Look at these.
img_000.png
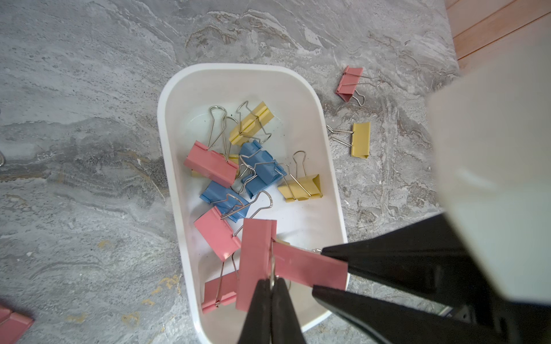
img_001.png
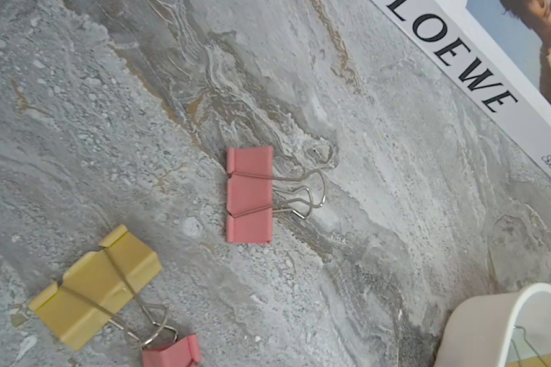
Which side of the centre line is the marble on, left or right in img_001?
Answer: Left.
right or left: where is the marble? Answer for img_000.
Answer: Left.
